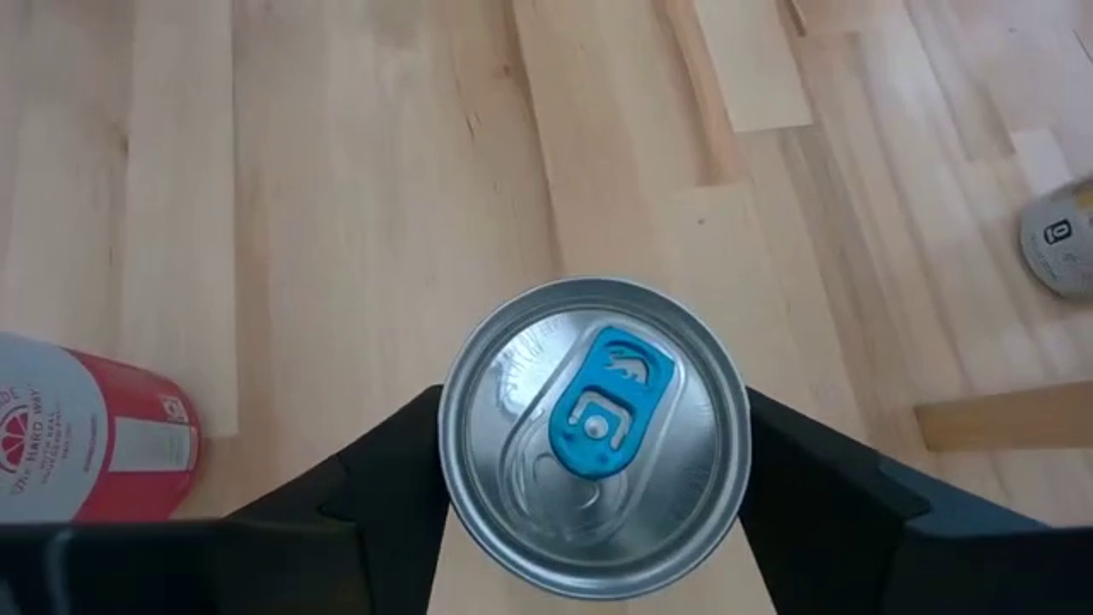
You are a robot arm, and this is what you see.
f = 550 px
**The blue pull-tab at (602, 415) length, in mm? Return JSON.**
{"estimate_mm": 24}

**width of the blue pull-tab at (602, 415), in mm? Return JSON.**
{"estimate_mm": 15}

